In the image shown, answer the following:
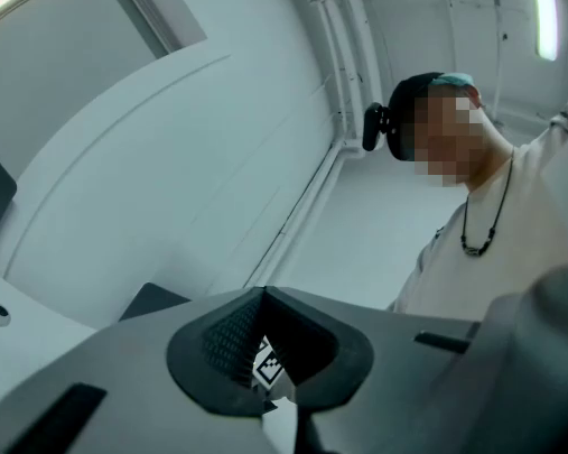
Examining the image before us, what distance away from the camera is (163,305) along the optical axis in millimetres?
472

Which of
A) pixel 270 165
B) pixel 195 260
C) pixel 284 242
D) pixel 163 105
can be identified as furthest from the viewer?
pixel 284 242

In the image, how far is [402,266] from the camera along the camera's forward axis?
41.17 inches

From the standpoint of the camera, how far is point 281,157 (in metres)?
1.012

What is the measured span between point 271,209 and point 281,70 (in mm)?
909

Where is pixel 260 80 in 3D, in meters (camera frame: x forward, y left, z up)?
(0.707, 0.107, 0.788)

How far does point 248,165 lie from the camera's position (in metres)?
0.805

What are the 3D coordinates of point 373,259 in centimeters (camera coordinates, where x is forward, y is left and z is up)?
(113.5, -62.6, -23.4)

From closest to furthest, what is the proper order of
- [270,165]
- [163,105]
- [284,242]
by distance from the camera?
[163,105], [270,165], [284,242]

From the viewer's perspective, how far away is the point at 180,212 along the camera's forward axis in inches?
22.79

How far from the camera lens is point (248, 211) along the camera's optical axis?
2.890 feet

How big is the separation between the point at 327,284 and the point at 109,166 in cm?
127.6

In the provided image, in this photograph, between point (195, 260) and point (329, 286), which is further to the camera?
point (329, 286)

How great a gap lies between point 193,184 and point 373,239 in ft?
4.018

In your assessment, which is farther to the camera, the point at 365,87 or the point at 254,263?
the point at 365,87

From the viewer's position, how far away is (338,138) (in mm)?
1623

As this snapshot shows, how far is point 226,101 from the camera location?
1.960 feet

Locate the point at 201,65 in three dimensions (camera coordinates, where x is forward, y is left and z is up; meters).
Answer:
(0.422, 0.300, 0.610)

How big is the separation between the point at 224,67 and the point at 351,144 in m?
1.413

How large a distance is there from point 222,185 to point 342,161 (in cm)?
139.7

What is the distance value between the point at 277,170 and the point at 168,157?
0.648 m

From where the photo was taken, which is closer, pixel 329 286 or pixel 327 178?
pixel 329 286

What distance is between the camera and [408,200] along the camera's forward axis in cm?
128.4
